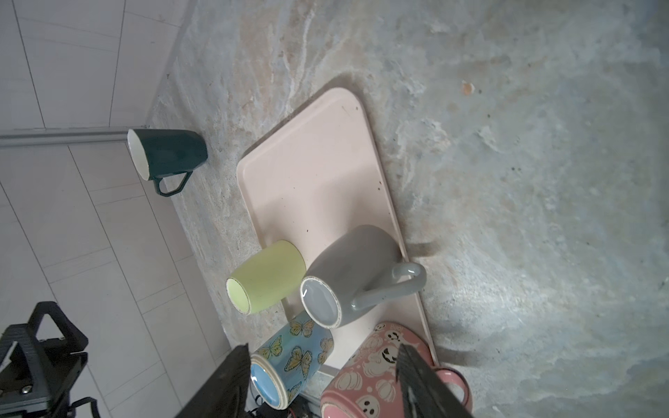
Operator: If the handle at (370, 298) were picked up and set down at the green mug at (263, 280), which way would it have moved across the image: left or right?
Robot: left
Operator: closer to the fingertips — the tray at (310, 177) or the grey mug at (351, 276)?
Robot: the grey mug
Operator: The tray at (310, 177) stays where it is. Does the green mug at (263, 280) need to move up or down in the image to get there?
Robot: up
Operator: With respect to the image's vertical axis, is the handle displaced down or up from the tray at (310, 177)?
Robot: down
